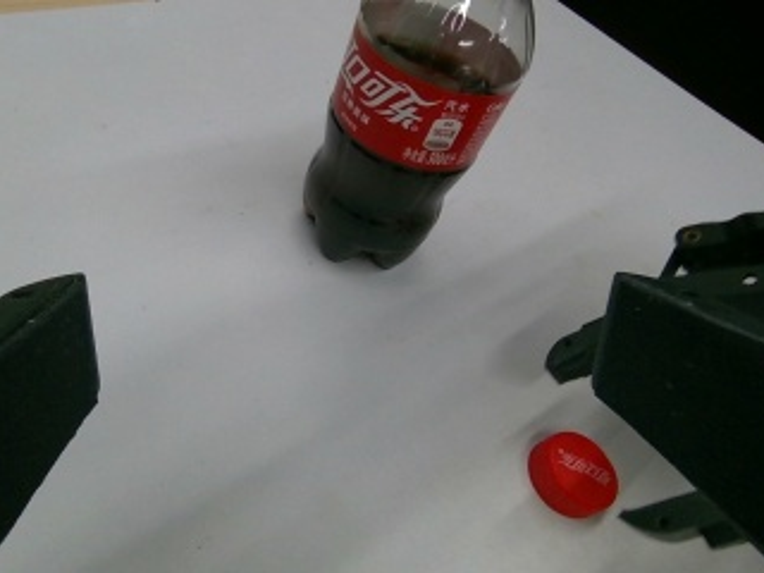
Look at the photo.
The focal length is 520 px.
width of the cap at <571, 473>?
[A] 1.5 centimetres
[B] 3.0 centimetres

[B]

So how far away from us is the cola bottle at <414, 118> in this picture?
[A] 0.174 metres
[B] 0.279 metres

[A]

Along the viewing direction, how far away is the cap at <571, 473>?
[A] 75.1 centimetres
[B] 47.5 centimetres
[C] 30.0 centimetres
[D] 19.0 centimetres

[D]

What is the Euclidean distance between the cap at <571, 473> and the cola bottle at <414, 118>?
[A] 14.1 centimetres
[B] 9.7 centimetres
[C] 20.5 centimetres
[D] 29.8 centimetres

[A]

